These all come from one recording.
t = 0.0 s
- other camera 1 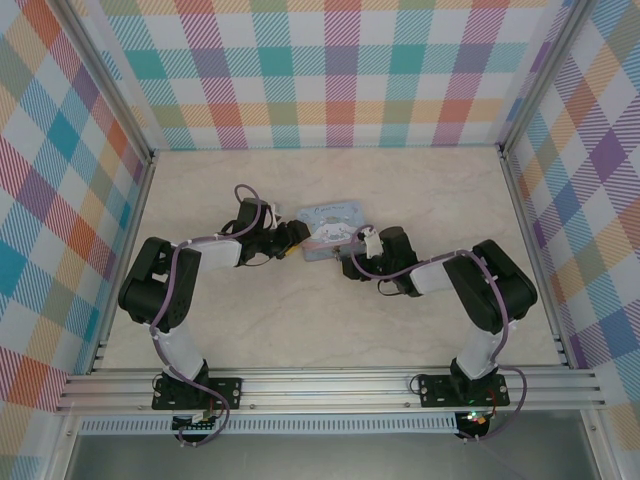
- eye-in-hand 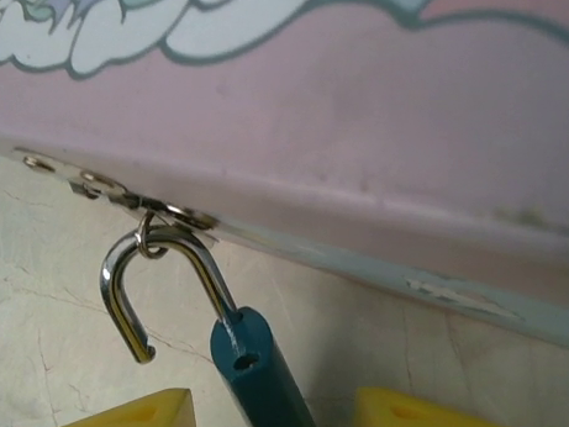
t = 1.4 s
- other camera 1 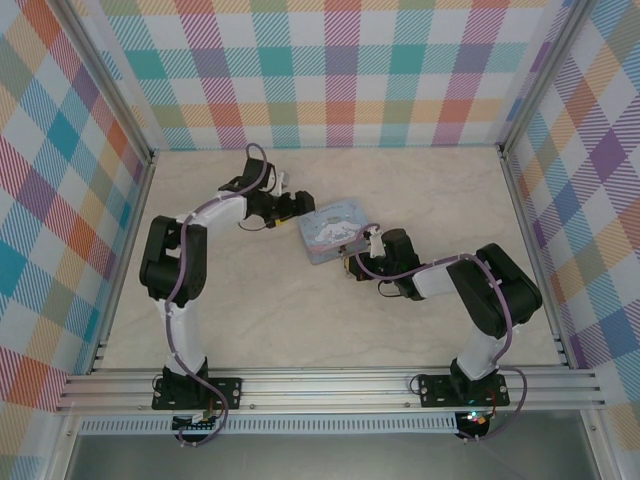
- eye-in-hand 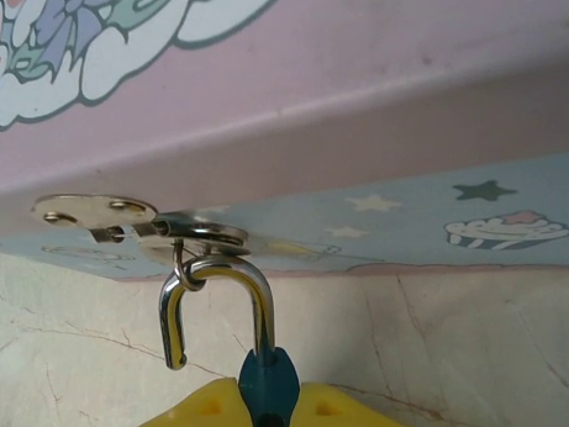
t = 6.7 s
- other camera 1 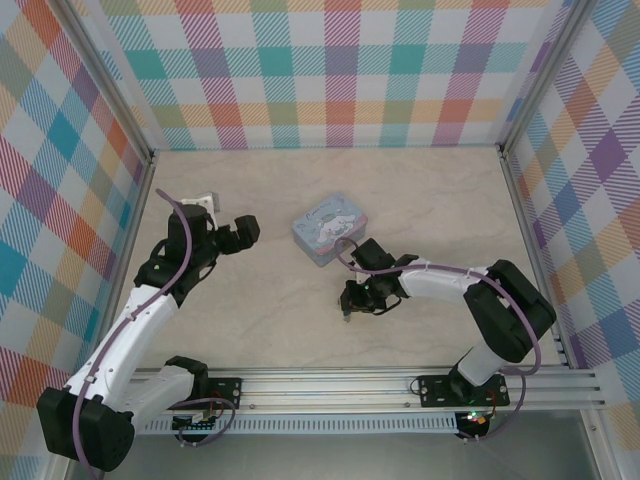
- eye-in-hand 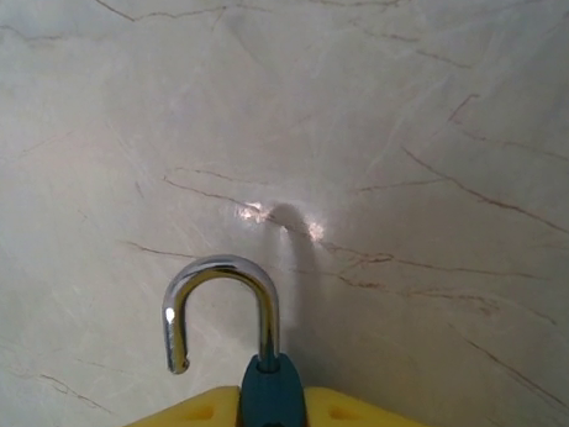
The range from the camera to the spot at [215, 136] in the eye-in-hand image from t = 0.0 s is 4.1 centimeters.
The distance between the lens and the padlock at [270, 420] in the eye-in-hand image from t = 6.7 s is 8.2 centimeters.
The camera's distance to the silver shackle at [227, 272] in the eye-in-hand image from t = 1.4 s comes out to 8.5 centimeters.
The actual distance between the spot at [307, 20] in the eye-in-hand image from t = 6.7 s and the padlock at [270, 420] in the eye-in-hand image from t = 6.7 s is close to 6.6 centimeters.
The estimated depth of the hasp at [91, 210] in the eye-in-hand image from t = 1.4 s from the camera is 7.2 centimeters.
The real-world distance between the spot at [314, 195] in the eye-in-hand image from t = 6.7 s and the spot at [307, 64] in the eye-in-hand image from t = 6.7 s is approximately 2.2 centimeters.
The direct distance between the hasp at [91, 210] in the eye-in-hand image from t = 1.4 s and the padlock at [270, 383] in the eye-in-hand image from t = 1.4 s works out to 4.4 centimeters.
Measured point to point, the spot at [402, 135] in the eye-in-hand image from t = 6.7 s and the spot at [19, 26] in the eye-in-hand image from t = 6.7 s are 8.9 centimeters apart.
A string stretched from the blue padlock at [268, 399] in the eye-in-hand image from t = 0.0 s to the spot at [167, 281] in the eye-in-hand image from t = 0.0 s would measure 6.9 centimeters.
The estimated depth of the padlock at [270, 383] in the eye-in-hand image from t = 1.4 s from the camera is 8.7 centimeters.
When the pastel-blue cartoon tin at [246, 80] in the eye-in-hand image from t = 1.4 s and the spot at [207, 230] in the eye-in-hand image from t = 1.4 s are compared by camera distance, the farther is the spot at [207, 230] in the eye-in-hand image from t = 1.4 s.
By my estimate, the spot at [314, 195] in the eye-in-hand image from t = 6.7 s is 8.7 centimeters from the camera.
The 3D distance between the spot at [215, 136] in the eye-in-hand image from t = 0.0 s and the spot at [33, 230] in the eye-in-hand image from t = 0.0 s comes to 17.2 centimeters.
